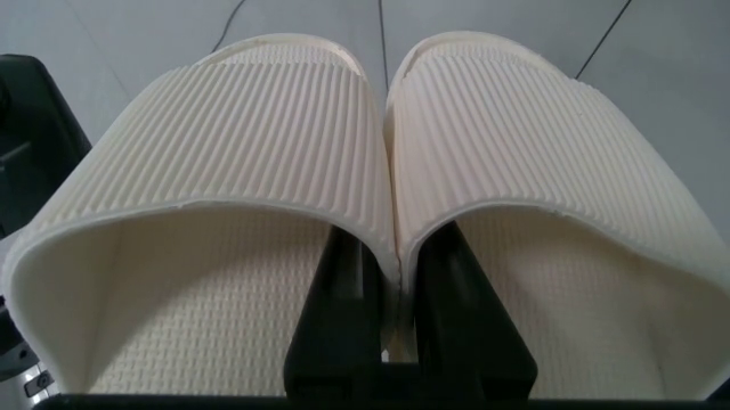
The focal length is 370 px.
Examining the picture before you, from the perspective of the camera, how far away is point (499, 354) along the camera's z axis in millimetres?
66

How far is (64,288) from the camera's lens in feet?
0.335

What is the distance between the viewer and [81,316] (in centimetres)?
11.1

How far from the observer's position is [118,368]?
10.8 cm

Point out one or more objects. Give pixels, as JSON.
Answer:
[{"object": "white slippers", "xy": [262, 125]}]

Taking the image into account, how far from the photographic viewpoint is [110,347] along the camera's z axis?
11.3cm

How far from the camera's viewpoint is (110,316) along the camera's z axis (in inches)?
4.62
